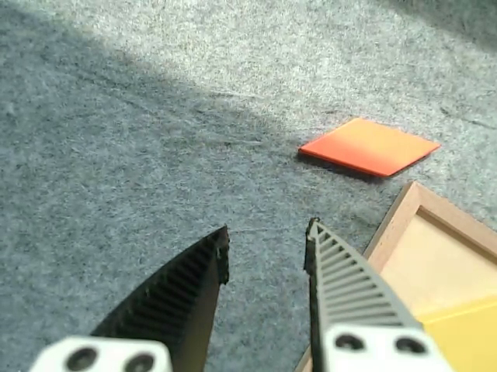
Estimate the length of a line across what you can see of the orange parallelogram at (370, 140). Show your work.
Physical size ≈ 2.6 cm
Edges: (361, 171), (376, 123)
Apparent size = √((376 - 361)² + (171 - 123)²) = 50 px
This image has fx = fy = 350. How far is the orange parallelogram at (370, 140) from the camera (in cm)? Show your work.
Depth = focal length · physical size / apparent size = 350 · 2.6 / 50 = 18.2 cm
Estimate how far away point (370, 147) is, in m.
0.18
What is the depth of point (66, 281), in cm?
17.7
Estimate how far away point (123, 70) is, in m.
0.18
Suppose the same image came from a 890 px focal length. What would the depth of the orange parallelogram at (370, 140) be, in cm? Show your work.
Depth = focal length · physical size / apparent size = 890 · 2.6 / 50 = 46.3 cm
